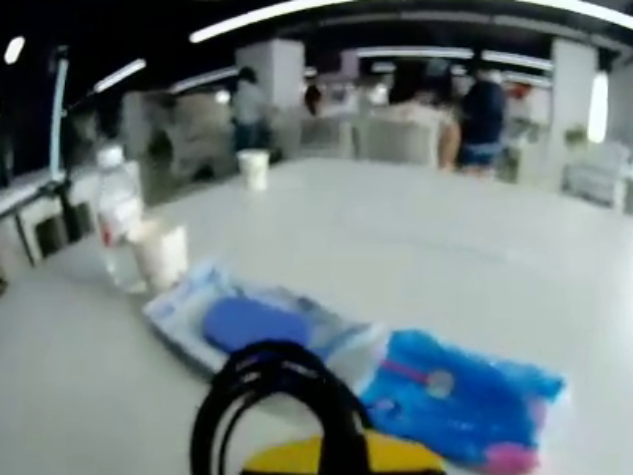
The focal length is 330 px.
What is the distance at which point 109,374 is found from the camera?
239 mm

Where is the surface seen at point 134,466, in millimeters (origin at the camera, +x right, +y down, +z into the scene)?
(-124, 142, 158)

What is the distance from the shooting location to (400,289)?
353 millimetres

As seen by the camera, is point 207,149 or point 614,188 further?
point 207,149

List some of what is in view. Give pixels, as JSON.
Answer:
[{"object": "coiled black cable", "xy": [269, 417]}]

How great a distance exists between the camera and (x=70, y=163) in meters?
3.586

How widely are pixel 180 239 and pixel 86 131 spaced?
186.55 inches

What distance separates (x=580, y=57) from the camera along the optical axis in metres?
3.233

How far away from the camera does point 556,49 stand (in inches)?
133.85

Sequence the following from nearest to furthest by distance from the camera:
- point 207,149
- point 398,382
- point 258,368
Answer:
point 258,368
point 398,382
point 207,149

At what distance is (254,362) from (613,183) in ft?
10.695

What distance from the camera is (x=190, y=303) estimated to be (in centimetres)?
32.2

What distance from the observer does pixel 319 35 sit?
14.010 feet

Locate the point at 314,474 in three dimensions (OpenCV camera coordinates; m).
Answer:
(-0.001, 0.064, 0.075)

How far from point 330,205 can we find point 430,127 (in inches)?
59.20

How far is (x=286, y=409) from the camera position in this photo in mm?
209

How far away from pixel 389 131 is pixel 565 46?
13.297 feet

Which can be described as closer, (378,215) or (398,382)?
(398,382)
